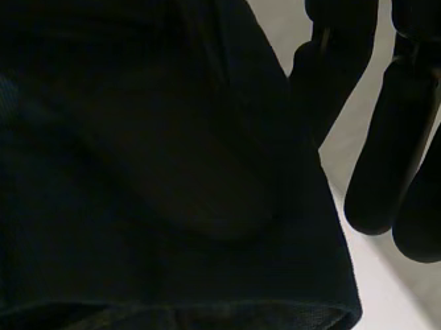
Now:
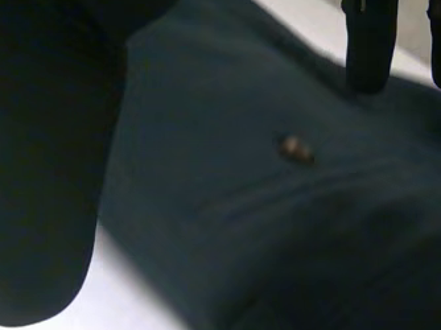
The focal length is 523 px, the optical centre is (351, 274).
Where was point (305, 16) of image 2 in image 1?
out of view
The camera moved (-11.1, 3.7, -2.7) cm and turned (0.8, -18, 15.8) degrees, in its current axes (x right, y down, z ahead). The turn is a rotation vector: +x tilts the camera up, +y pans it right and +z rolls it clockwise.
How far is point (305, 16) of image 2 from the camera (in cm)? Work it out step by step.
Same point in image 1: out of view, so can't triangulate
Depth ≈ 66.1 cm
